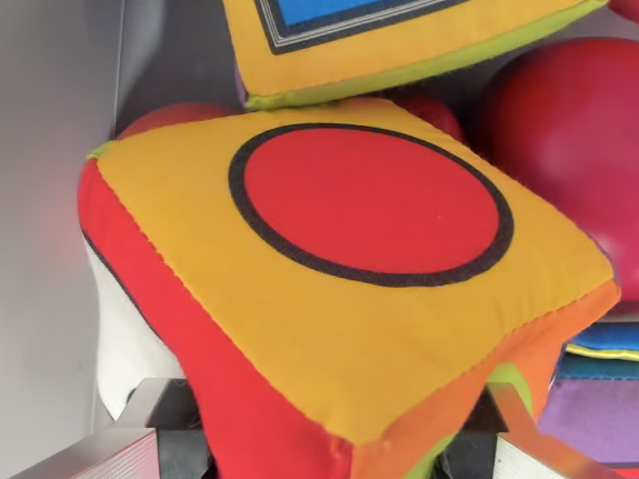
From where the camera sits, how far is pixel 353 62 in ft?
0.381

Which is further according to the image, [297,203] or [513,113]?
[513,113]

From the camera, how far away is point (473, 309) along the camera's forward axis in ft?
0.332

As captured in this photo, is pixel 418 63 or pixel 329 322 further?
pixel 418 63

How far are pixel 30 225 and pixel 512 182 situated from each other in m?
0.119

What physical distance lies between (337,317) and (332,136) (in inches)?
2.20

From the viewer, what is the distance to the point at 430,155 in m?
0.136

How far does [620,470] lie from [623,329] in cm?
3.5

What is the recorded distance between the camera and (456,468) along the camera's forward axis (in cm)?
10.6

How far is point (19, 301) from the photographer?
0.148m

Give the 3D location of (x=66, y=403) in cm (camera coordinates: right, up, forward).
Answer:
(-8.3, -5.4, 18.9)

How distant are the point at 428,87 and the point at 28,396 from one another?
0.147m

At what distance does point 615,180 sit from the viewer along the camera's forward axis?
0.428 feet

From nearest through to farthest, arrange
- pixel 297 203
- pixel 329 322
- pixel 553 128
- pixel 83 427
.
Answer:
pixel 329 322 < pixel 297 203 < pixel 553 128 < pixel 83 427

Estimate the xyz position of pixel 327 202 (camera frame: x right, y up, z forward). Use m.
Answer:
(0.002, 0.008, 0.116)

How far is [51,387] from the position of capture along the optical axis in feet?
0.578

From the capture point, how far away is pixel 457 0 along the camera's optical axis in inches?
4.43

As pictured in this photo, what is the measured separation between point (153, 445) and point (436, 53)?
9.4 centimetres

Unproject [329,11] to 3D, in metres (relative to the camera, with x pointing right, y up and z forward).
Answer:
(0.002, 0.046, 0.114)

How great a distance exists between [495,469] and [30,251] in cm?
12.1

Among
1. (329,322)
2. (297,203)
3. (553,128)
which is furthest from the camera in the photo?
(553,128)

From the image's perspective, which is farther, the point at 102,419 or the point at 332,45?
the point at 102,419

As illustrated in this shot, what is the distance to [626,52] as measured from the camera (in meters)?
0.136
